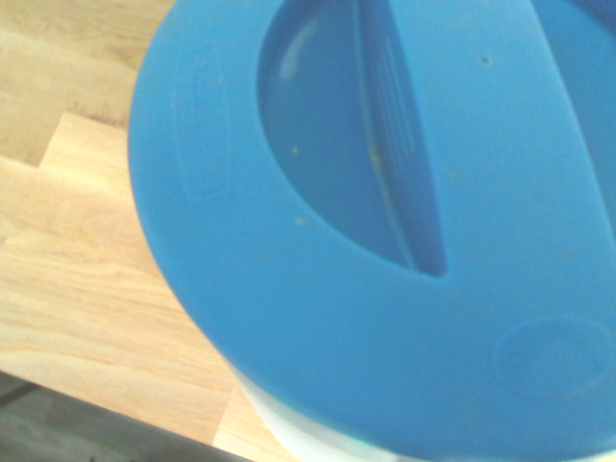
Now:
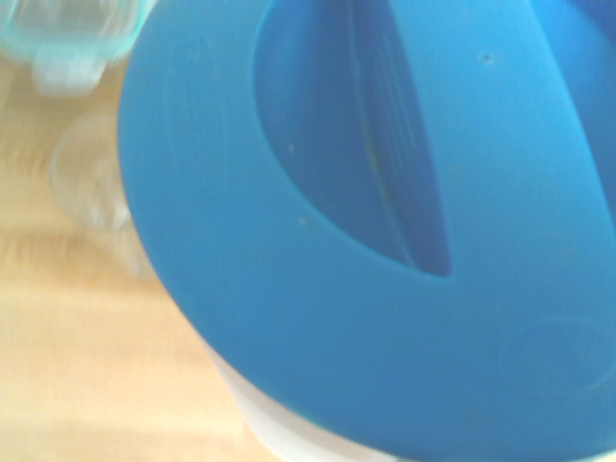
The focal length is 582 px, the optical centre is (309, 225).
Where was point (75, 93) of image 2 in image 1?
out of view
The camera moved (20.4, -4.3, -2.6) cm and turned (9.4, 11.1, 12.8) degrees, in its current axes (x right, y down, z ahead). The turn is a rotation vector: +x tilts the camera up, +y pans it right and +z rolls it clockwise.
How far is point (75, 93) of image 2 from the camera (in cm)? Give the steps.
Match in image 1: out of view, so can't triangulate
Depth by eye ≈ 56.3 cm
